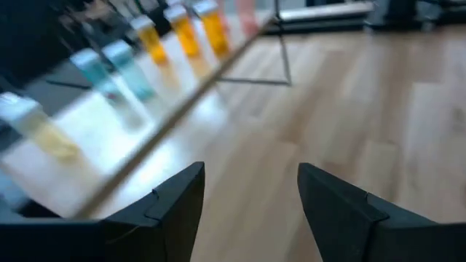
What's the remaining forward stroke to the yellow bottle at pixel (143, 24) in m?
Roughly 0.26 m
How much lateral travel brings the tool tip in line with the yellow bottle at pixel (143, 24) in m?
Left by 0.14 m
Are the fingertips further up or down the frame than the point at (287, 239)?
Up
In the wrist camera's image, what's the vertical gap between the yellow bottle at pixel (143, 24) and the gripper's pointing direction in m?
Up by 0.09 m
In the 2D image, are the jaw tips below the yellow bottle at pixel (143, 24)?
Yes
